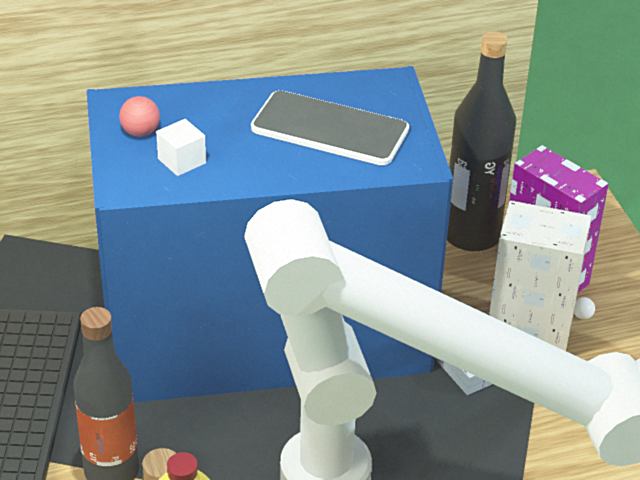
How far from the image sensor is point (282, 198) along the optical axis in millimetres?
1571

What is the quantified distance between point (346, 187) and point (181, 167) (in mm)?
174

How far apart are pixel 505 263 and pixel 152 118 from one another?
437 millimetres

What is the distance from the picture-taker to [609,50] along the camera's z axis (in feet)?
12.24

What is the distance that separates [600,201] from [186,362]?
20.76 inches

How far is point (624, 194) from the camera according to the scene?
3313 millimetres

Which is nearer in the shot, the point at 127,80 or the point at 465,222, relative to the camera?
the point at 465,222

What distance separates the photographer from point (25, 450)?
166.1cm

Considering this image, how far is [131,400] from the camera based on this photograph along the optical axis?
1582mm

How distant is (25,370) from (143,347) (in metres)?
0.16

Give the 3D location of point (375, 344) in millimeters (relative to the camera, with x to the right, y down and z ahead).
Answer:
(64, 120, 1736)

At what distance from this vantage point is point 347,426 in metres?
1.57

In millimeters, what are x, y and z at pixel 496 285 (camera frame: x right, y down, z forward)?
(205, 53, 1758)

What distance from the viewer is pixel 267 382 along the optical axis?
5.740 ft

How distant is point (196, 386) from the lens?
173.6 centimetres

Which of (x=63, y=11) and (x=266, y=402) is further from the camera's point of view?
(x=63, y=11)

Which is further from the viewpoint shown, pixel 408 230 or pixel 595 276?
pixel 595 276
